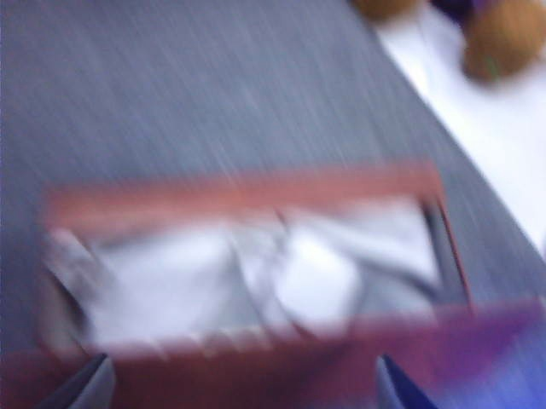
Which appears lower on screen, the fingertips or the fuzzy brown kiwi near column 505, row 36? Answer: The fingertips
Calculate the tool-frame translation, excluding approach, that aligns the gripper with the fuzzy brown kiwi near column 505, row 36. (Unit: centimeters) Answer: Right 16.9 centimeters and up 5.1 centimeters
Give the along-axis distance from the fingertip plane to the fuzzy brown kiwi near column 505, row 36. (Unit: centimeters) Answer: Approx. 24.1 centimeters
